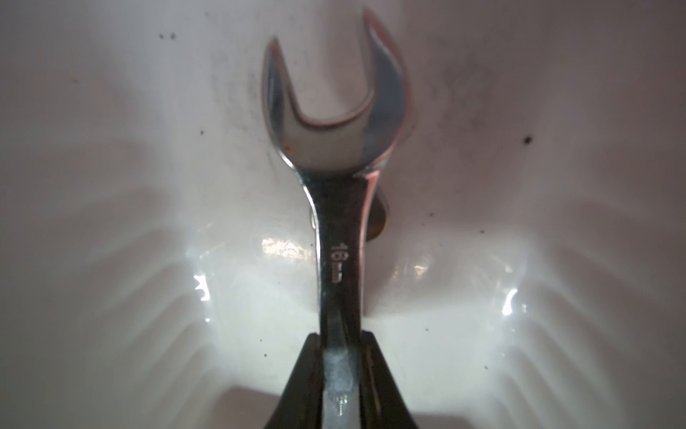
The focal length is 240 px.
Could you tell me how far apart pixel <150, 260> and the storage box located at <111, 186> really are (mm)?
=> The distance is about 28 mm.
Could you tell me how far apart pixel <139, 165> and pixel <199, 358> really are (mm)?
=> The distance is about 91 mm.
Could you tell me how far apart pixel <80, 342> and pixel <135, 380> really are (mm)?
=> The distance is about 29 mm.
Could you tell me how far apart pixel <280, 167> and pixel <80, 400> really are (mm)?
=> The distance is about 90 mm.
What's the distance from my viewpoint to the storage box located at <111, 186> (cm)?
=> It's 7.3 cm away.
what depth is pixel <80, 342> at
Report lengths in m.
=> Depth: 0.071 m.
